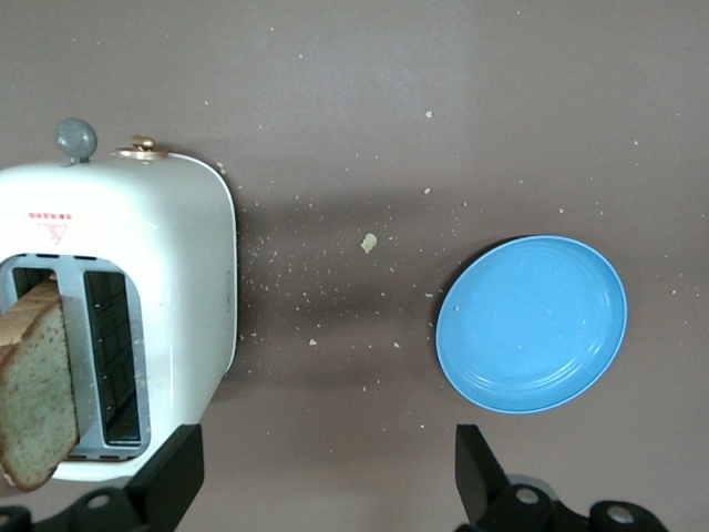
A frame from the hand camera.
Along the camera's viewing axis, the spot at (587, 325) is 457 mm out.
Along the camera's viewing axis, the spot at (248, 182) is 404 mm out.
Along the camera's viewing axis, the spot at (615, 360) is 480 mm out.
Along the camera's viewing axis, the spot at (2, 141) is 383 mm out.
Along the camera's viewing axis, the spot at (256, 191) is 407 mm out.
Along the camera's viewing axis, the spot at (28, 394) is 239 mm out.
